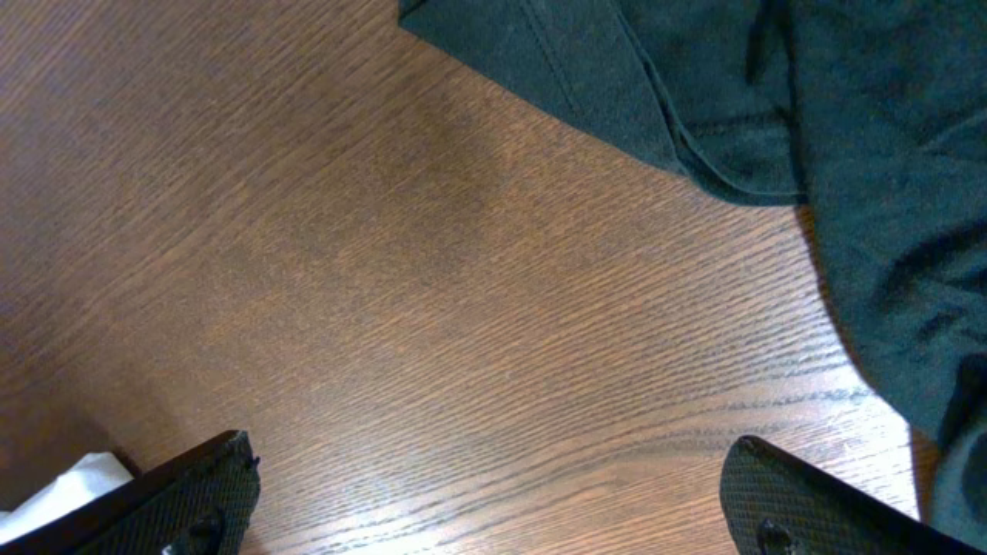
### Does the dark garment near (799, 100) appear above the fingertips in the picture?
yep

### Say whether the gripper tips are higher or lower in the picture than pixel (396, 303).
lower

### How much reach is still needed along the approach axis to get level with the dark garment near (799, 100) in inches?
3.4 inches

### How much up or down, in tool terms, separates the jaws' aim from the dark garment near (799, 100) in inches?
2.2 inches up

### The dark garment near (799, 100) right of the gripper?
yep

